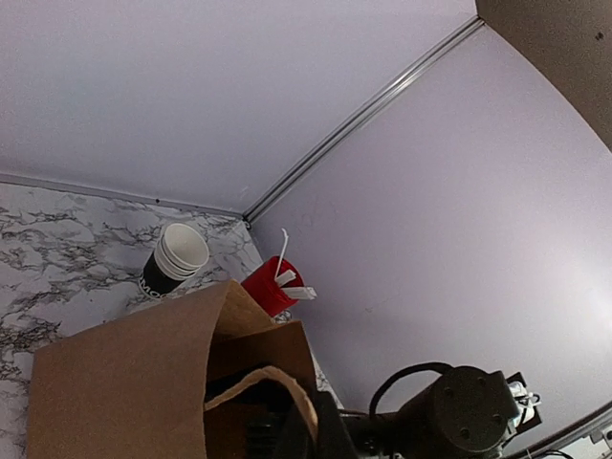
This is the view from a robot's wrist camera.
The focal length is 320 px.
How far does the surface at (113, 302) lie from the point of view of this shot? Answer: Looks like 48.2 centimetres.
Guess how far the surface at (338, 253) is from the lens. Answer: It's about 89.4 centimetres away.
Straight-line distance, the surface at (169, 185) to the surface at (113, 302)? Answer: It's about 35.3 centimetres.
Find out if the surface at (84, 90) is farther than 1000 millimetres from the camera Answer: No.
